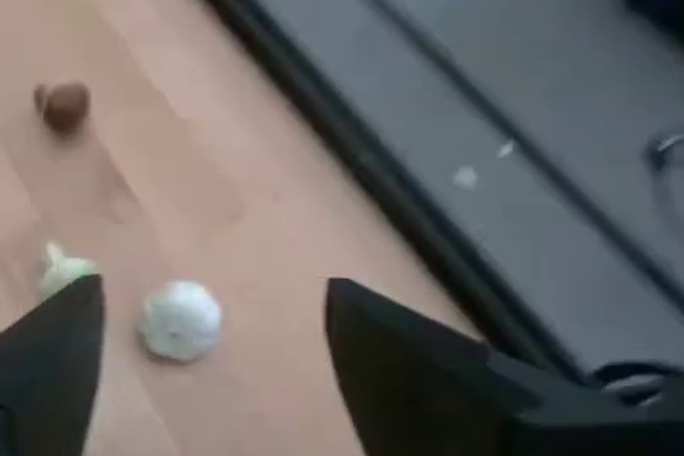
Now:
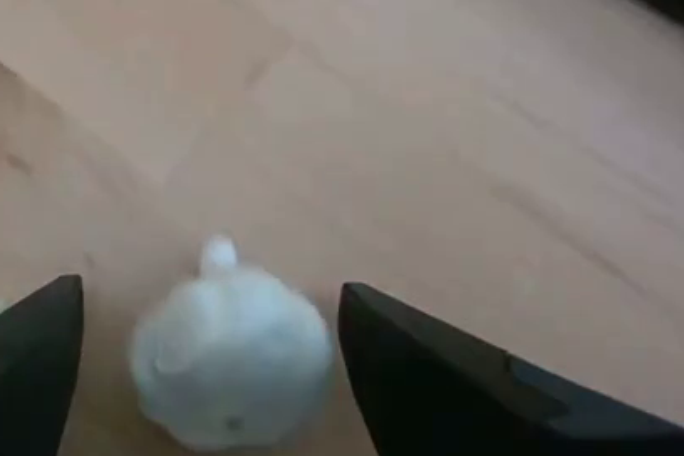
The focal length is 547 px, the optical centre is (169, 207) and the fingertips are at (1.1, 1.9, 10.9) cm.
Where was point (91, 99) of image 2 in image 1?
[156, 205]
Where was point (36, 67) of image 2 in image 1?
[137, 184]
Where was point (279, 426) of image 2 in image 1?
[191, 349]
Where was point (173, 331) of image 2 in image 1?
[163, 293]
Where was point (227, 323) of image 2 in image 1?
[184, 295]
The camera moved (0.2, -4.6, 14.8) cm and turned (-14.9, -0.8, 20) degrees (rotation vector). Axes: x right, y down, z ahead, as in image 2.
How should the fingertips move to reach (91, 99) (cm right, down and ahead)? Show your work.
In image 1: (156, 205)
Lens distortion: small
Without the rotation = (156, 205) rotated by (14.9, 0.8, -20) degrees = (138, 66)
Disparity in x = 138 - 91 = 47 px
Pixels from centre = 138 - 169 = -31 px
Depth = (focal length * move right - pixels from centre * move ahead) / disparity = (547 * 0.2 - (-31) * 14.8) / 47 = (109.4 - (-458.8)) / 47 = 568.2 / 47 = 12.1 cm
Right of the camera = (x - centre x) * depth / focal length = (91 - 169) * 12.1 / 547 = -1.7 cm
Down from the camera = (y - centre y) * depth / focal length = (99 - 207) * 12.1 / 547 = -2.4 cm
Offset = (right, down, depth) - fingertips = (-1.7, -2.4, 12.1) - (1.1, 1.9, 10.9) = (-2.8, -4.3, 1.2) cm
Would the fingertips close on that exact spot? no
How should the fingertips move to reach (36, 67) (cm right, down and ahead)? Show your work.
In image 1: (137, 184)
Lens distortion: small
Without the rotation = (137, 184) rotated by (14.9, 0.8, -20) degrees = (112, 52)
Disparity in x = 112 - 36 = 76 px
Pixels from centre = 112 - 169 = -57 px
Depth = (focal length * move right - pixels from centre * move ahead) / disparity = (547 * 0.2 - (-57) * 14.8) / 76 = (109.4 - (-843.6)) / 76 = 953 / 76 = 12.5 cm
Right of the camera = (x - centre x) * depth / focal length = (36 - 169) * 12.5 / 547 = -3.0 cm
Down from the camera = (y - centre y) * depth / focal length = (67 - 207) * 12.5 / 547 = -3.2 cm
Offset = (right, down, depth) - fingertips = (-3.0, -3.2, 12.5) - (1.1, 1.9, 10.9) = (-4.1, -5.1, 1.6) cm
Would the fingertips close on that exact spot? no
